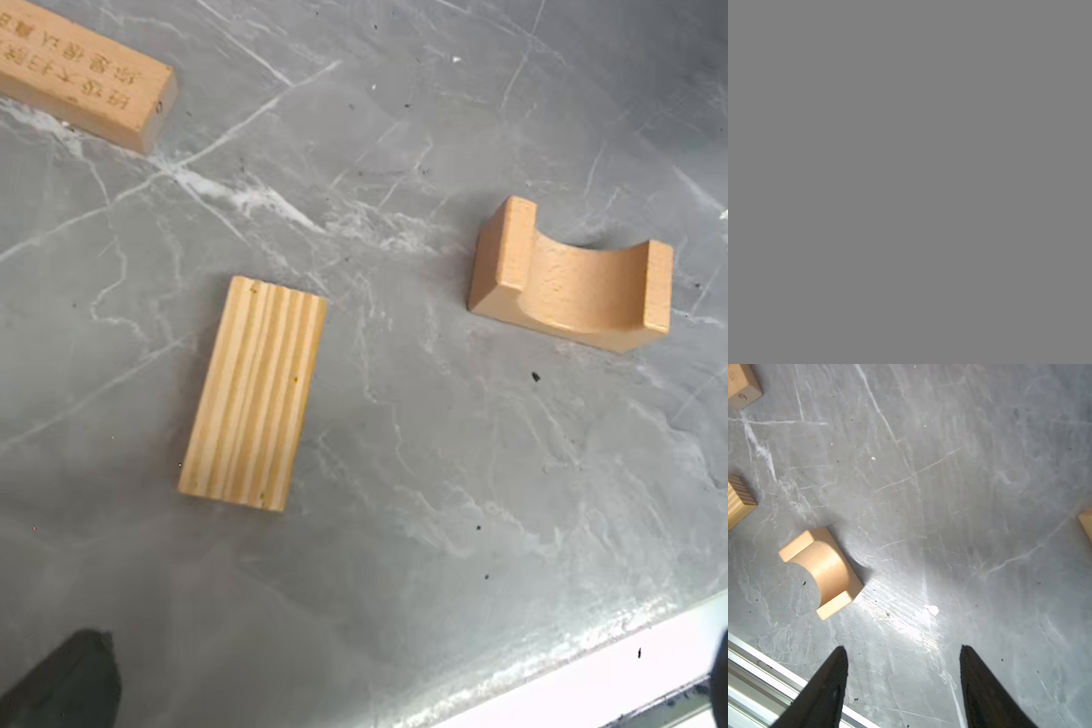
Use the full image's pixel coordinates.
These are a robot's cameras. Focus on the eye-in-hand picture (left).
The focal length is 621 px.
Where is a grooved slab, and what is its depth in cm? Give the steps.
Pixel: (255, 393)
Opposite edges: (204, 383), (306, 408)
Size in the image = √((306 - 204)² + (408 - 383)²) = 105 px
Real size ≈ 3.0 cm
Distance = focal length · real size / size in the image = 621 · 3.0 / 105 = 17.7 cm
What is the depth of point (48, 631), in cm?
16.5
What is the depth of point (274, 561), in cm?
18.2
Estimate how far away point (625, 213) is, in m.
0.242
